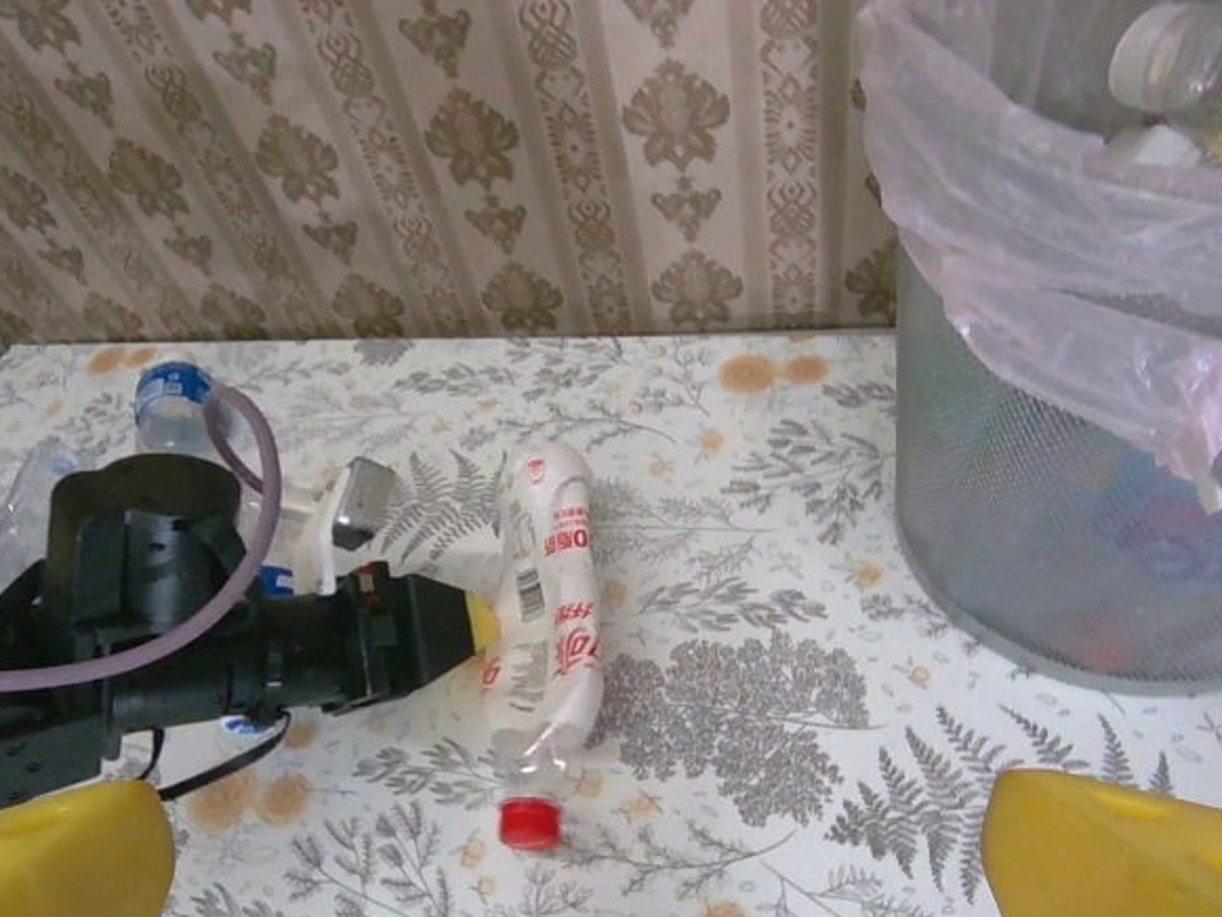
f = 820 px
Is the right half of the image free of the part of the bin at 1067,505?
(A) yes (B) no
B
Is the right half of the image free of the part of the bin at 1067,505?
(A) no (B) yes
A
